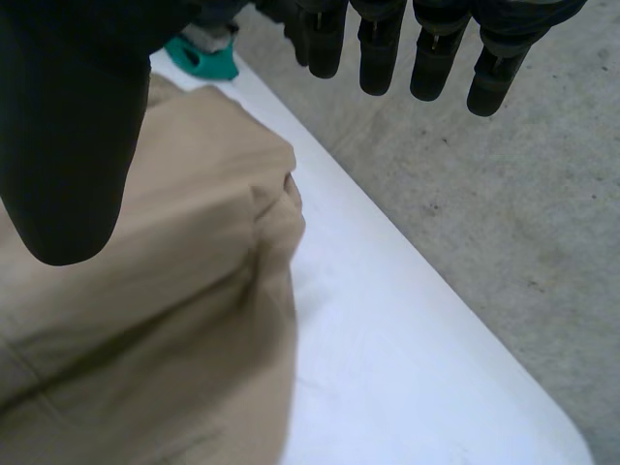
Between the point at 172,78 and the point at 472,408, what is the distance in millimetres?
539

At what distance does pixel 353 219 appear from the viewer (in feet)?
1.914

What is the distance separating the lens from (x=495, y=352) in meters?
0.624

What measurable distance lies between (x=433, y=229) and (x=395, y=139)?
17.8cm

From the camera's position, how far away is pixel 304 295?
35.9cm

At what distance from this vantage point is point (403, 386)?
1.206 feet

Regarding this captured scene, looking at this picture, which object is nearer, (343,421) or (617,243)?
(343,421)

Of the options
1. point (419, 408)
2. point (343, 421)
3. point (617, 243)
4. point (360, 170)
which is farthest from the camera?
point (360, 170)

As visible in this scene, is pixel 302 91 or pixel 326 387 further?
pixel 302 91

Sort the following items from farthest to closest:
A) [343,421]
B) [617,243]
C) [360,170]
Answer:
[360,170]
[617,243]
[343,421]

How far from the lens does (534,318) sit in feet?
2.128

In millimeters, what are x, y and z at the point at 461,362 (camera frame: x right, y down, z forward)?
(204, 176, 500)

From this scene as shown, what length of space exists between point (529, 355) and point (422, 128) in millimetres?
440

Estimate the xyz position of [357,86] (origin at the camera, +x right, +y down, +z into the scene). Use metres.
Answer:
(0.097, -0.271, 0.723)

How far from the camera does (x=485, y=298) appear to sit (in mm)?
678

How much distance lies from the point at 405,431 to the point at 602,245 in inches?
19.13

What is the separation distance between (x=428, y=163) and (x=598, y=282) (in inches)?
12.96

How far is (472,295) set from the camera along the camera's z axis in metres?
0.687

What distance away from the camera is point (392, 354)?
1.291 feet

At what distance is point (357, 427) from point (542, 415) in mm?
455

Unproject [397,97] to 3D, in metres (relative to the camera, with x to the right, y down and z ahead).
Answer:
(0.165, -0.240, 0.692)

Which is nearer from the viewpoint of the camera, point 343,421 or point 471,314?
point 343,421

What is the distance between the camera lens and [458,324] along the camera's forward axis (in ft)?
1.943
